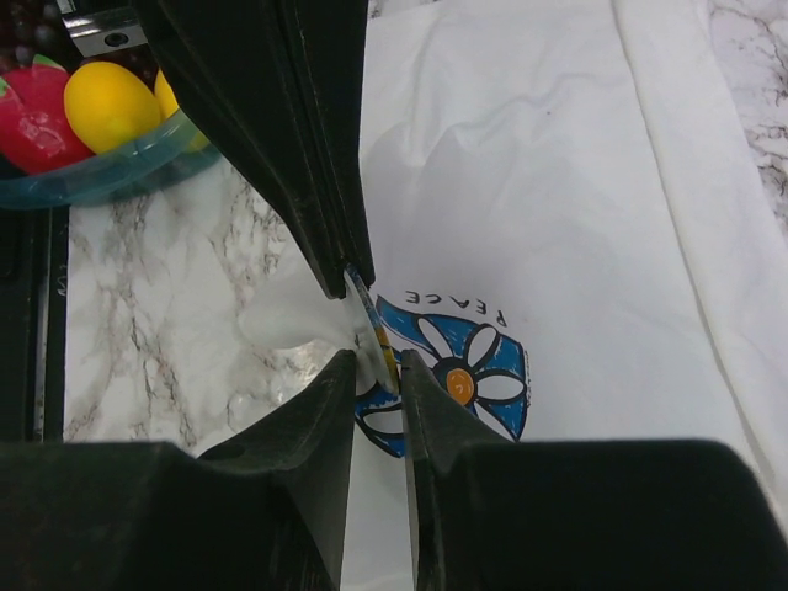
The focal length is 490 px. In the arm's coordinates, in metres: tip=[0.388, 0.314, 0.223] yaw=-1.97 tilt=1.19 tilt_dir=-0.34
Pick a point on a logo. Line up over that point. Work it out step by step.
Logo: pixel (480, 366)
Going straight down, the gripper lands at: (377, 362)
Gap right in the image ≈ 0.031 m
Gap up in the image ≈ 0.006 m
Image right, in the arm's axes = (cos(yaw), sin(yaw)) = (cos(-1.97), sin(-1.97)) = (-0.389, -0.921)
Image up, in the arm's axes = (-sin(yaw), cos(yaw)) = (0.921, -0.389)
Move = gap right × image right + gap up × image up = 0.031 × (-0.389, -0.921) + 0.006 × (0.921, -0.389) = (-0.007, -0.031) m
Goal = tip + move = (0.388, 0.314) + (-0.007, -0.031) = (0.381, 0.283) m
Distance to move = √((-0.007)² + (-0.031)²) = 0.032 m
Lined up before the move (within 0.02 m)? 0.032 ≥ 0.02, so no
